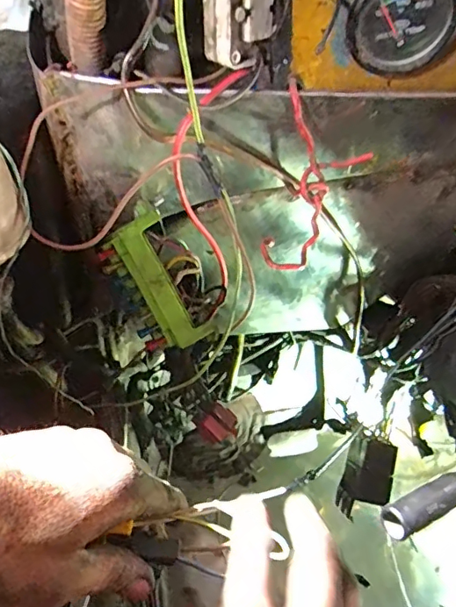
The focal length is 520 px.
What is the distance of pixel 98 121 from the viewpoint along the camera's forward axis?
32.2 centimetres

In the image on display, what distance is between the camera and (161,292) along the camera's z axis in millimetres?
345

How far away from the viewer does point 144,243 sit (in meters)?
0.339

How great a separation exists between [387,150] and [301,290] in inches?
6.55

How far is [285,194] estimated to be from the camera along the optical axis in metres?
0.388

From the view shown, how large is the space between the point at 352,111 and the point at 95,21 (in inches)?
5.89

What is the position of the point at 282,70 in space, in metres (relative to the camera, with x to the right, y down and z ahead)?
(0.030, -0.128, 0.297)

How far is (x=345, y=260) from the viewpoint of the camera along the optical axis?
45.6cm

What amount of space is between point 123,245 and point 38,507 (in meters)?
0.181

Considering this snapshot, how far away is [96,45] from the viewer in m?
0.285

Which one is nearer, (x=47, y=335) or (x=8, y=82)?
(x=8, y=82)

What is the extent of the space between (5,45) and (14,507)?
0.331 m

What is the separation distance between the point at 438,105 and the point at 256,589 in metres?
0.280

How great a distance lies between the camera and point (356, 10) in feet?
0.861

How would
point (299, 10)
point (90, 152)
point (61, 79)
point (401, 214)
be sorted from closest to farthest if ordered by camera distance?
point (299, 10) < point (61, 79) < point (90, 152) < point (401, 214)

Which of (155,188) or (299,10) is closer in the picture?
(299,10)

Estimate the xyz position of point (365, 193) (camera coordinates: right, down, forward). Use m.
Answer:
(0.105, -0.083, 0.401)

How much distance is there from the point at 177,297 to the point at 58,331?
0.580 feet

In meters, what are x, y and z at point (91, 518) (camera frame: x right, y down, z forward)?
(-0.056, 0.089, 0.208)

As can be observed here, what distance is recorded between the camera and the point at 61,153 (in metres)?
0.348

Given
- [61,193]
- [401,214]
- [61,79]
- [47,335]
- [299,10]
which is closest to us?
[299,10]

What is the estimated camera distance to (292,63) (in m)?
0.293

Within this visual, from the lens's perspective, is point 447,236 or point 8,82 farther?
point 447,236
